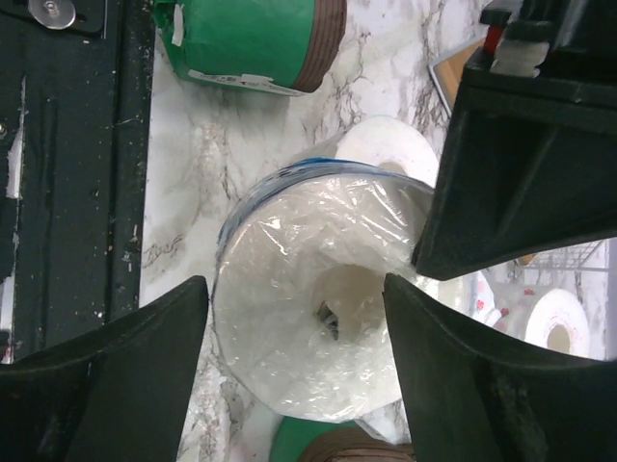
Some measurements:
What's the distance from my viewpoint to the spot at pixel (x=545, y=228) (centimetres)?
The camera is 11.8 centimetres from the spot at pixel (x=545, y=228).
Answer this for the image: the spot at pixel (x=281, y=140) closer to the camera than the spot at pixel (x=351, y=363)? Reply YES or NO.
NO
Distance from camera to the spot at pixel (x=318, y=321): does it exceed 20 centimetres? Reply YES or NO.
NO
